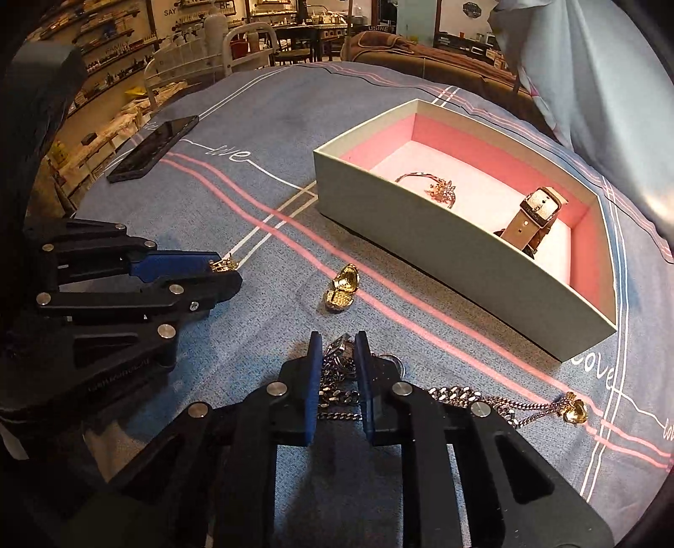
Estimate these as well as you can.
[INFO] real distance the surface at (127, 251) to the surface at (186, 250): 5.9 cm
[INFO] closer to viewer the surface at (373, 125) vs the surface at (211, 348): the surface at (211, 348)
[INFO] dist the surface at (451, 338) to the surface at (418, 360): 2.2 cm
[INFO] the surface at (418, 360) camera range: 12.3 cm
